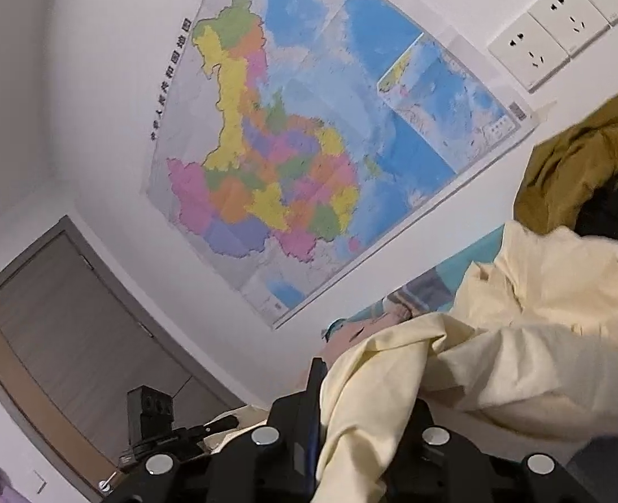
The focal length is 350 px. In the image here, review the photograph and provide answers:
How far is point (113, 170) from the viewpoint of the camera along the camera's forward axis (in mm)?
1147

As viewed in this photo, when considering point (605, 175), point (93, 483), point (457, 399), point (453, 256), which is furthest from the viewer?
point (93, 483)

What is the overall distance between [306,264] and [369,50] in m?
0.50

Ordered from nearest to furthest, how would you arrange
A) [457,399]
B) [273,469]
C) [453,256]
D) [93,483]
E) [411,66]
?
[273,469] < [457,399] < [411,66] < [453,256] < [93,483]

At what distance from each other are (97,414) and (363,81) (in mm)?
1701

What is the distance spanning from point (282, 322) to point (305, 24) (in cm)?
81.7

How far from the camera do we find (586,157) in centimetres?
27.8

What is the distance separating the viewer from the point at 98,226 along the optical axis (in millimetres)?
1611

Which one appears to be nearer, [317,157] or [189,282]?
[317,157]

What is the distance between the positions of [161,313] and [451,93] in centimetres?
168.0

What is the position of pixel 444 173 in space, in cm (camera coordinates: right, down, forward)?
(20.8, -12.5, 50.5)

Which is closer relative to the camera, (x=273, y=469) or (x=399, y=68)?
(x=273, y=469)

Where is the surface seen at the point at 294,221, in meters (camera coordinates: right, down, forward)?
(-0.033, -0.066, 0.766)

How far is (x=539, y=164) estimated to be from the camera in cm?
38.4

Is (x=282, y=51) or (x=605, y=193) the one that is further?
(x=282, y=51)

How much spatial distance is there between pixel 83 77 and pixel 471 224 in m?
1.29

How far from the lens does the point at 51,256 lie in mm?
1579

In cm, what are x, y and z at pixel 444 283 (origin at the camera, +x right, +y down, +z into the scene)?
(24.3, 5.5, 59.0)

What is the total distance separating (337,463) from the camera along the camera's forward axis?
0.07 meters

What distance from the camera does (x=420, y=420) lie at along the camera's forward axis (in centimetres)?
8.1

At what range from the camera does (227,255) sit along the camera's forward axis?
3.290ft

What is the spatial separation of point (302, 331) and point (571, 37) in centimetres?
95.6

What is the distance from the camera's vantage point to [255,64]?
0.58 m
